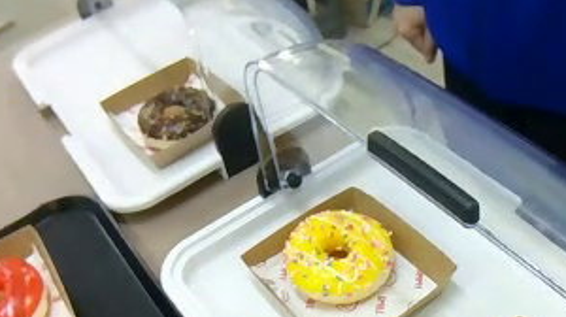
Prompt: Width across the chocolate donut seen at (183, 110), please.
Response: Approximately 9.0 cm.

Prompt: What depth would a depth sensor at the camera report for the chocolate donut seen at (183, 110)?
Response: Approximately 75.8 cm.

